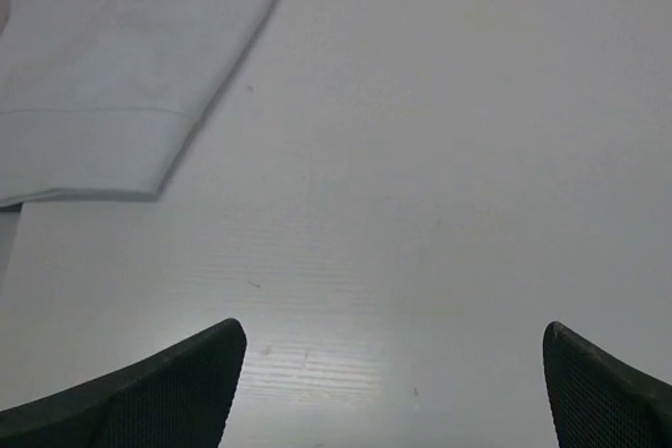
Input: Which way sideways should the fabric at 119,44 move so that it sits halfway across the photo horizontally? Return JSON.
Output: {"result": "right"}
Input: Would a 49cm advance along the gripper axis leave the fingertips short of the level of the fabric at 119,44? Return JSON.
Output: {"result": false}
